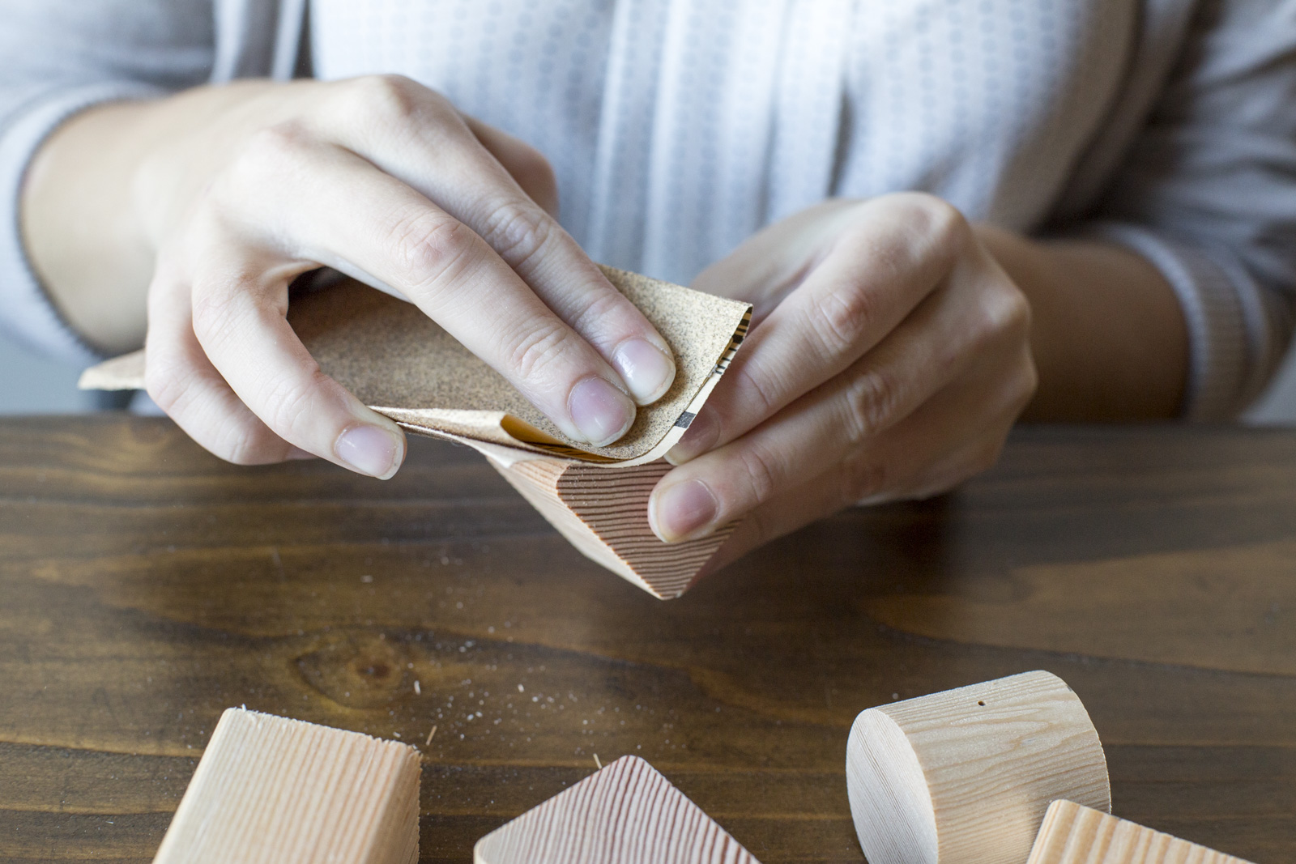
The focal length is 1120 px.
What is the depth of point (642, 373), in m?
0.276
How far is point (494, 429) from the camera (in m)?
0.258
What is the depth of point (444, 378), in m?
0.305
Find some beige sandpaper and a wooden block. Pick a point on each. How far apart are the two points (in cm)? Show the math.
Beige sandpaper: pixel (470, 386), depth ≈ 30.3 cm
Wooden block: pixel (612, 520), depth ≈ 29.0 cm
Difference in the image plane ≈ 5.2 cm
Depth difference = 30.3 − 29.0 = 1.3 cm
Total distance = √(difference in the image plane² + depth difference²) = √(5.2² + 1.3²) = 5.4 cm
